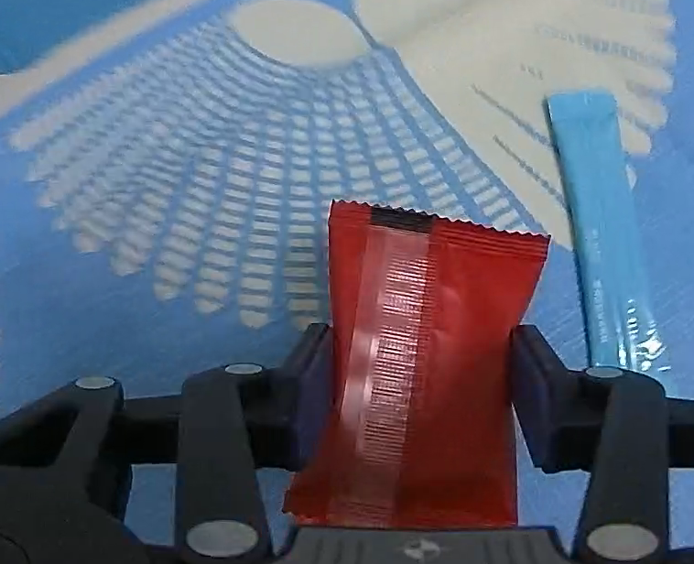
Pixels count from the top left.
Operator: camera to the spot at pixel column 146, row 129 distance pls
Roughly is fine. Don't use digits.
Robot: Twenty-three centimetres.
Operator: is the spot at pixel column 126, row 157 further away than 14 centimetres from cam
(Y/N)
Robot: Y.
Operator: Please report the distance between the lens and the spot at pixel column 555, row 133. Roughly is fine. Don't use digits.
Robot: Twenty-one centimetres.
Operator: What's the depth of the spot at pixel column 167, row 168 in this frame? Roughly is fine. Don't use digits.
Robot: Twenty-three centimetres.
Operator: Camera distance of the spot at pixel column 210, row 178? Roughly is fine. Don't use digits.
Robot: Twenty-three centimetres.
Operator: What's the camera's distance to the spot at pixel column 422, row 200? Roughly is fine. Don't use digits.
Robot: Twenty-one centimetres.
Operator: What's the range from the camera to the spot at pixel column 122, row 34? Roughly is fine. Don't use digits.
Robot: Twenty-four centimetres.
